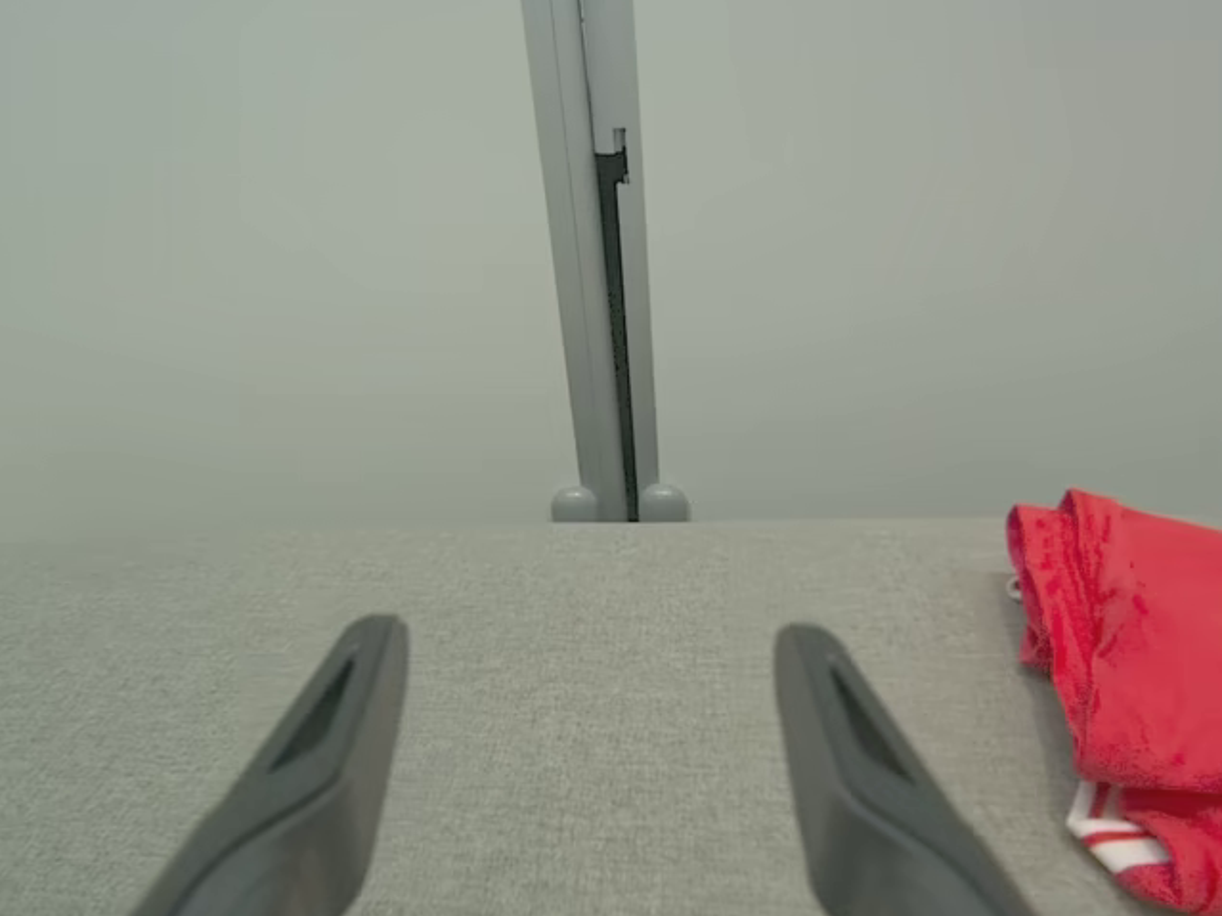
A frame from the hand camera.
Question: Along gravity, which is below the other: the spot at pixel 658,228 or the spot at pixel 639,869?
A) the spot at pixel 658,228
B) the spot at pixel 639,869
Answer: B) the spot at pixel 639,869

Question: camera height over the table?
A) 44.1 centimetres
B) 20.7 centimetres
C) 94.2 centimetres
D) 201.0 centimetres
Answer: B) 20.7 centimetres

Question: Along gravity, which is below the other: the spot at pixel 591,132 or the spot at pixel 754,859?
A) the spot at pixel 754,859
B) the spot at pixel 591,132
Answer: A) the spot at pixel 754,859

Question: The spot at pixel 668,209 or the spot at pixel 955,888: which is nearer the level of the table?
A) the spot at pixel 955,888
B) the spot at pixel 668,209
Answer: B) the spot at pixel 668,209

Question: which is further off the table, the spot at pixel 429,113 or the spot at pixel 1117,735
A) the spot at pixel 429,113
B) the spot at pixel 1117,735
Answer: A) the spot at pixel 429,113

